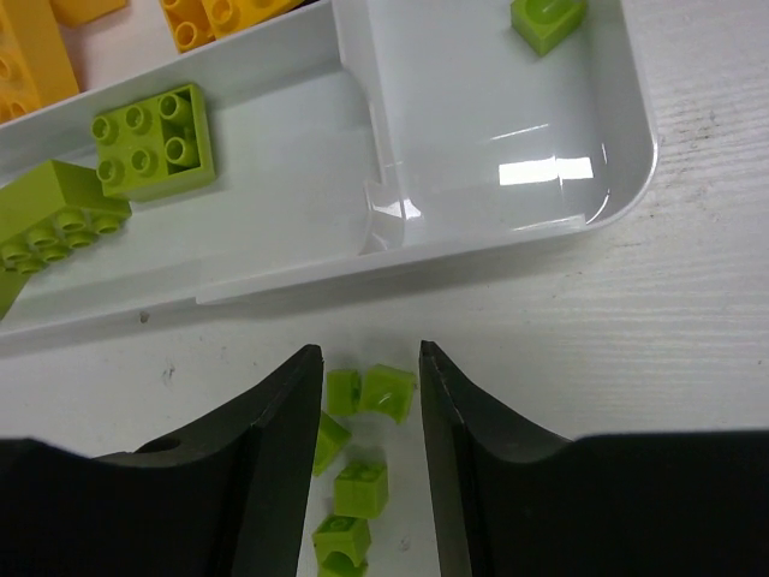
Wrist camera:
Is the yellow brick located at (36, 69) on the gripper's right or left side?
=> Left.
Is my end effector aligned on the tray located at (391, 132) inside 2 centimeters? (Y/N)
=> N.
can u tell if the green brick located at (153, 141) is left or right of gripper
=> Left.
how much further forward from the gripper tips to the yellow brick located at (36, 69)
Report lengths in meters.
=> 0.102 meters.
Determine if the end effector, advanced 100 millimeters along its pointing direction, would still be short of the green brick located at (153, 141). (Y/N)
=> N.
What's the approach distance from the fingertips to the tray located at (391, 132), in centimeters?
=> 7.3 centimeters.
